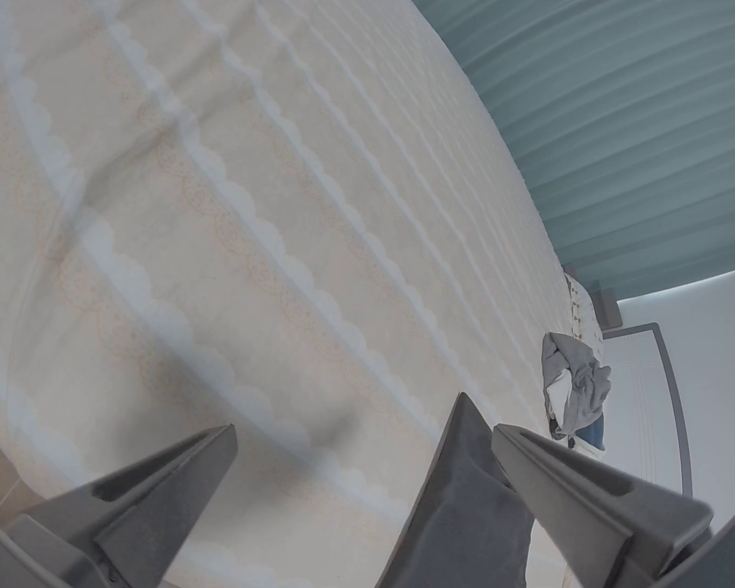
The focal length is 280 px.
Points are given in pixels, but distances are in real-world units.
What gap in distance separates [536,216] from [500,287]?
87.6 cm

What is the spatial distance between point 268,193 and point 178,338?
105 millimetres

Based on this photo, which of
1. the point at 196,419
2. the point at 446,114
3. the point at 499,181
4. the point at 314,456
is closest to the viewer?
the point at 196,419

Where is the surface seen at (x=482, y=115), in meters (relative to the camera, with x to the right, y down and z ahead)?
(0.418, -0.646, 0.865)

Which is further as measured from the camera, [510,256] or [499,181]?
[499,181]

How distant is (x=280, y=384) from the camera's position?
0.476 ft

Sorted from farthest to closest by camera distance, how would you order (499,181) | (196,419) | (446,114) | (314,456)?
1. (499,181)
2. (446,114)
3. (314,456)
4. (196,419)

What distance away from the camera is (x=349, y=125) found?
25.0 cm

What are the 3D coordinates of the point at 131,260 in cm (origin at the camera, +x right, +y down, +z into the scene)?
(-10.9, -1.5, 10.4)

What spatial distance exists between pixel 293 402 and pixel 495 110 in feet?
5.421

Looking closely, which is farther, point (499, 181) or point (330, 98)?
point (499, 181)

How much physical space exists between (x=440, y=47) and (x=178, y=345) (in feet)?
4.071

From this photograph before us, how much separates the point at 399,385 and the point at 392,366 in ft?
0.055

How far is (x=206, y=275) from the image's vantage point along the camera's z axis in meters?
0.130

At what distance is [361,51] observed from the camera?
318mm

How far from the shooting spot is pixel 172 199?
0.123 m

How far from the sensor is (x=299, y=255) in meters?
0.175

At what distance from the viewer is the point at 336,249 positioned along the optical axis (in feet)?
0.656

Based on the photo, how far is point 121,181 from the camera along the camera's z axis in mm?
104

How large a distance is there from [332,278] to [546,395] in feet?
1.879

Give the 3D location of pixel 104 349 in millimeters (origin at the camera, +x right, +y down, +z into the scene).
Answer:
(-110, 23, 88)

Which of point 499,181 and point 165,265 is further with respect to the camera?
point 499,181

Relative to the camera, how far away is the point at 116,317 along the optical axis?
95 millimetres
